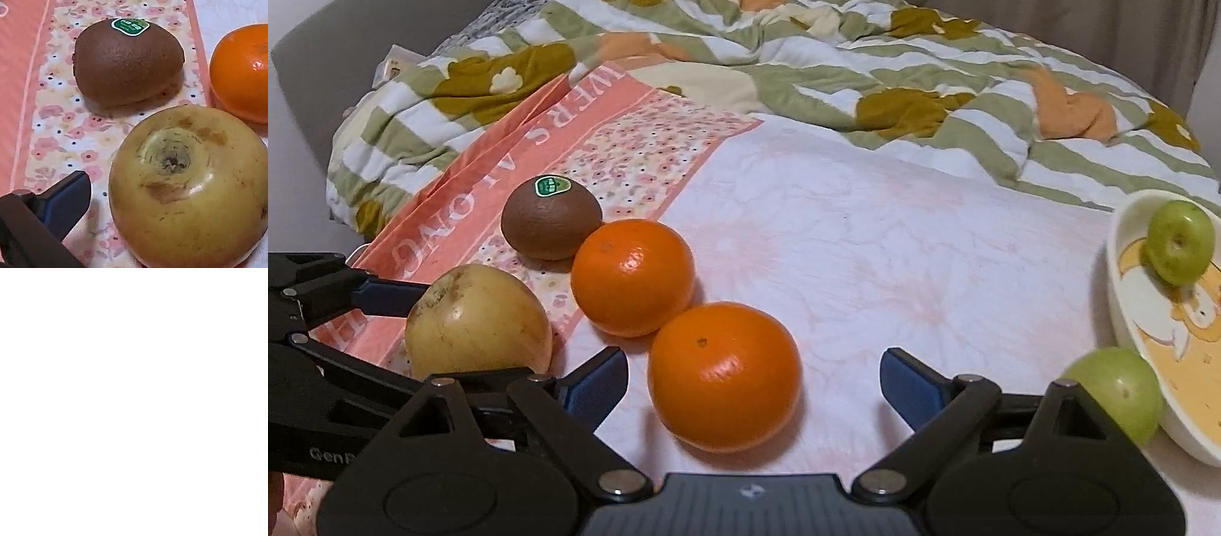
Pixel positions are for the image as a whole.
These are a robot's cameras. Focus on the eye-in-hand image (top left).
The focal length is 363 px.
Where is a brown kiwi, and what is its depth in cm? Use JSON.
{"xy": [129, 64], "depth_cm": 19.0}
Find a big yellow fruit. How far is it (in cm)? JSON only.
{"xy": [192, 192], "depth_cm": 11.5}
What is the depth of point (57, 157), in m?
0.189
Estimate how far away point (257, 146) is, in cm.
13.4
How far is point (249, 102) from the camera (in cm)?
18.6
